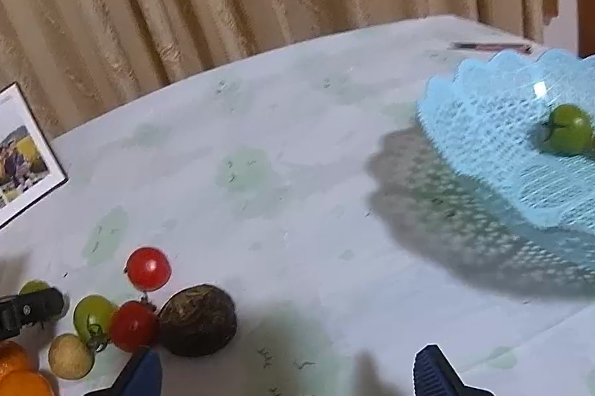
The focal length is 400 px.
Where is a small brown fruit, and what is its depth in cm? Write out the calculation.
Location: (196, 319)
Edges: (197, 285), (197, 356)
Span in pixels = 356 - 285 = 71 px
True span ≈ 3.4 cm
Distance from the camera = focal length · true span / span in pixels = 400 · 3.4 / 71 = 19.2 cm
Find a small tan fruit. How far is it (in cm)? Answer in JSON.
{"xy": [69, 357], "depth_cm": 18.8}
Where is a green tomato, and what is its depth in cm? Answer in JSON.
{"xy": [91, 316], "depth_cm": 20.2}
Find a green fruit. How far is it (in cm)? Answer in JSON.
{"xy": [568, 123], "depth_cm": 19.4}
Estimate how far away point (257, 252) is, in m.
0.234
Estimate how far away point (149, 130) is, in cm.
44.7
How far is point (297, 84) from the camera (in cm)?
41.8
